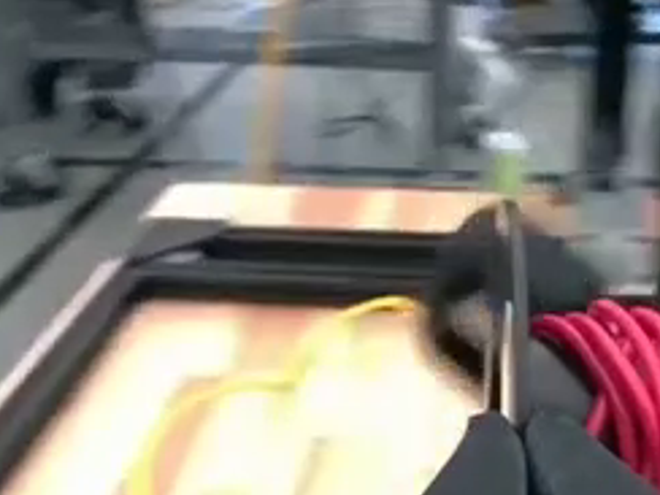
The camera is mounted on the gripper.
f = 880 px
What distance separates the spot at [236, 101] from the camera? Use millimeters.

Looking through the camera, the spot at [236, 101] is about 3236 mm away.

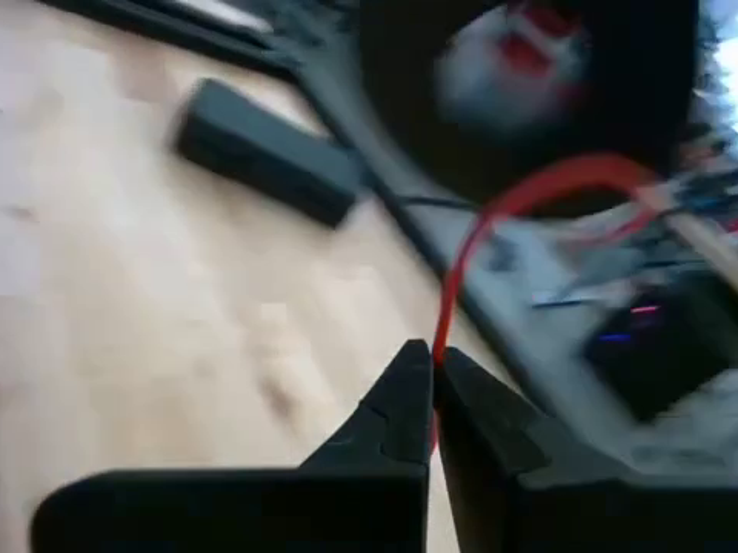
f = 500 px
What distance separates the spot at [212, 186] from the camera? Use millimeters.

Looking through the camera, the spot at [212, 186] is about 390 mm away.

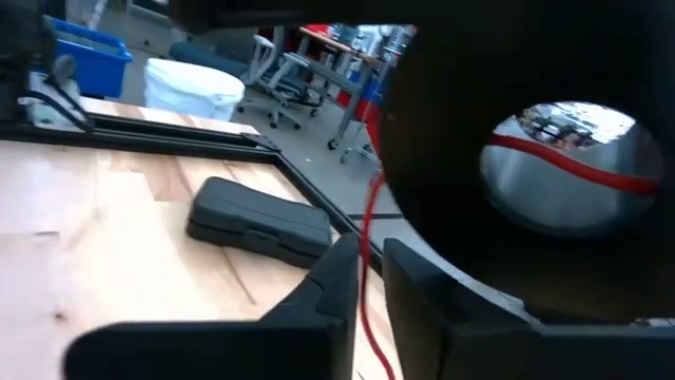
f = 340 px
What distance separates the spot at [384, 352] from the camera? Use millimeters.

Looking through the camera, the spot at [384, 352] is about 326 mm away.

